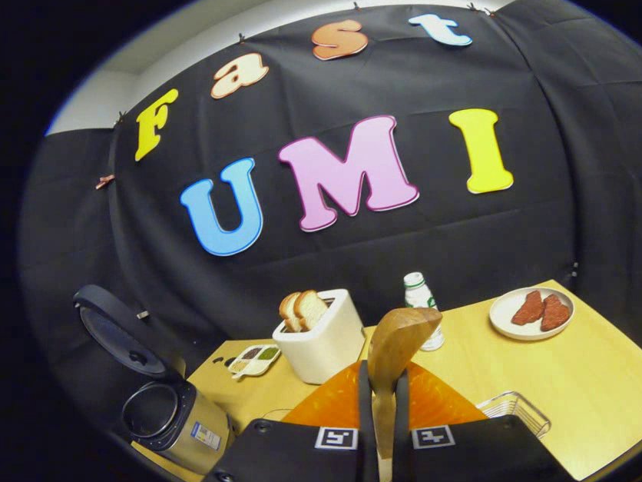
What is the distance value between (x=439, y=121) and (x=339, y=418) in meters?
0.777

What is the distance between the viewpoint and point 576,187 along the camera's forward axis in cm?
46.5

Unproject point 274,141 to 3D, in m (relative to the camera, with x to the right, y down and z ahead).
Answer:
(-0.161, -0.349, 0.703)

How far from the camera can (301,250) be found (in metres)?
0.745

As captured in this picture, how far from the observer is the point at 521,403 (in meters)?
0.192

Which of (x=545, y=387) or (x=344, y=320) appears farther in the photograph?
(x=344, y=320)

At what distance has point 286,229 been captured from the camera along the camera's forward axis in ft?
2.438

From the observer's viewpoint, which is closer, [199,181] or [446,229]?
[446,229]

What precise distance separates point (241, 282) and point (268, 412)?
500 mm

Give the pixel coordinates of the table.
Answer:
(603, 385)

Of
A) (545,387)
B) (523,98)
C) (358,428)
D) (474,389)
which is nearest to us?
(358,428)

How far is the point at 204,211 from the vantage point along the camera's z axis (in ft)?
2.604

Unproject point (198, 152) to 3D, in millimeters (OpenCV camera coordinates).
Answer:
(-469, -358, 764)

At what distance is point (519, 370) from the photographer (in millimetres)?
262

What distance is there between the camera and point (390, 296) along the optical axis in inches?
27.93

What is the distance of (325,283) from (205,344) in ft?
2.082

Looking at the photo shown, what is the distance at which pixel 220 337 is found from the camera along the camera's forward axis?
2.872 ft

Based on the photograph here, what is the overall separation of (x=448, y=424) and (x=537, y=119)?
960 millimetres
